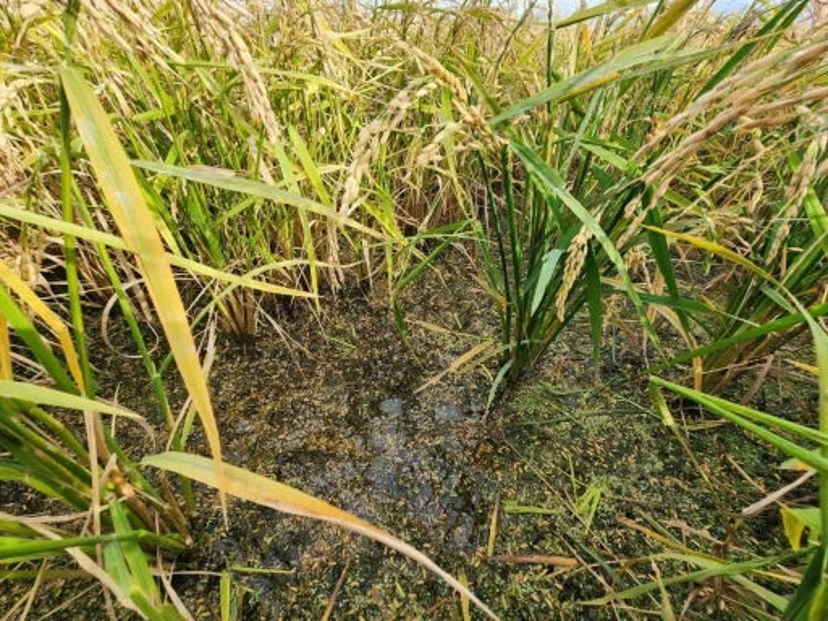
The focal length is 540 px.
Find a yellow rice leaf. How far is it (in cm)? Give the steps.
Position in the image: (141, 246)
Edges: (70, 68), (225, 518)
Size in pixels = sqrt((225 - 70)**2 + (518 - 68)**2) = 476 px
True size ~ 26.0 cm
Distance = focal length * true size / size in pixels = 540 * 26.0 / 476 = 29.5 cm
